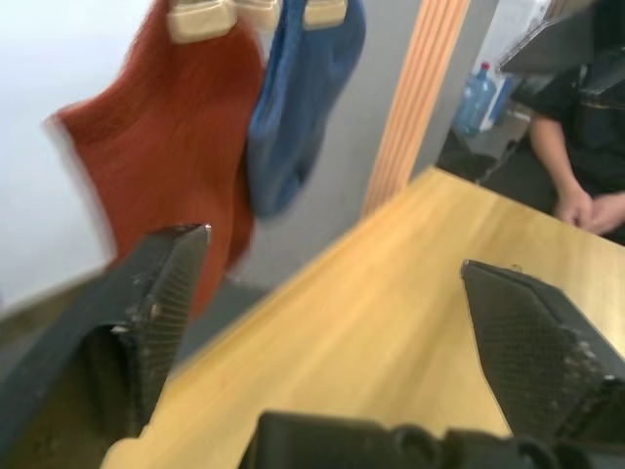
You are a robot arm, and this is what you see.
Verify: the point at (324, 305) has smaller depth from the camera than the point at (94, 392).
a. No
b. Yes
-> a. No
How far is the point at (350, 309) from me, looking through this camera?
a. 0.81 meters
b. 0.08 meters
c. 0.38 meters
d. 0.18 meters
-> c. 0.38 meters
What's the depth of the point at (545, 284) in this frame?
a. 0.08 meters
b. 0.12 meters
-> a. 0.08 meters
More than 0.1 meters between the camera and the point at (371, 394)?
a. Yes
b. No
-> a. Yes
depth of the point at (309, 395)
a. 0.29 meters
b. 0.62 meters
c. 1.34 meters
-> a. 0.29 meters
